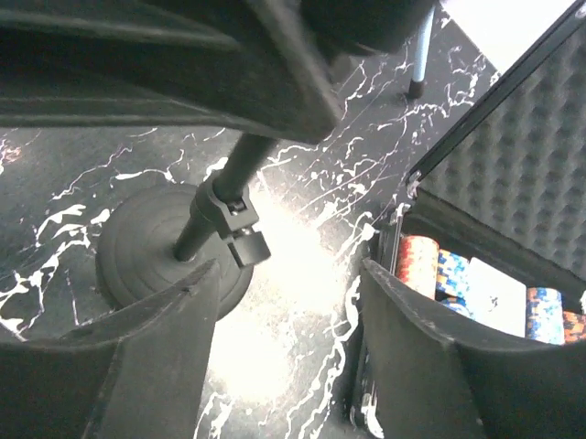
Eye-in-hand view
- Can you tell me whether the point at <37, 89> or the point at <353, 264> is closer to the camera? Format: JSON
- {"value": "point at <37, 89>"}
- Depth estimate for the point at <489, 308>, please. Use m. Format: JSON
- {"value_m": 0.373}
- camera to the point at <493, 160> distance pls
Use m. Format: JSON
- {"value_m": 0.340}
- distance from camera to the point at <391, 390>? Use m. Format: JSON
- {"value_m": 0.103}
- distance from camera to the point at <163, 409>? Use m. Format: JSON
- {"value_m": 0.085}
